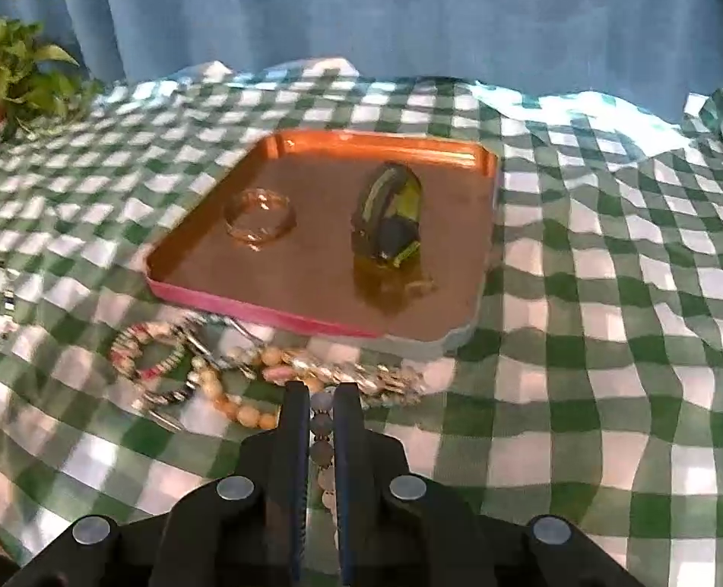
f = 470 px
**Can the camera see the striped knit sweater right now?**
No

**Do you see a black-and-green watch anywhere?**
Yes

